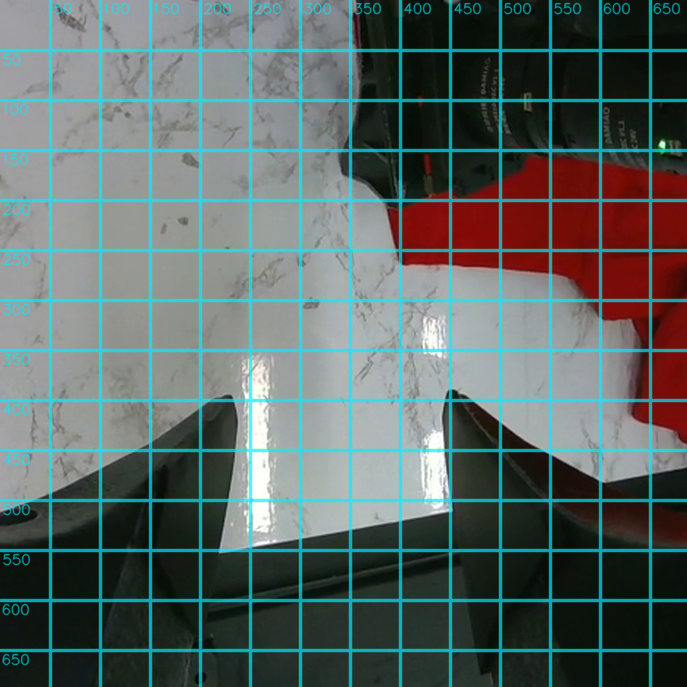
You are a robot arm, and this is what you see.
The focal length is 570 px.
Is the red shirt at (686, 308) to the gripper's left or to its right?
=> right
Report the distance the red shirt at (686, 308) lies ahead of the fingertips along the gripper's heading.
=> 21.8 centimeters
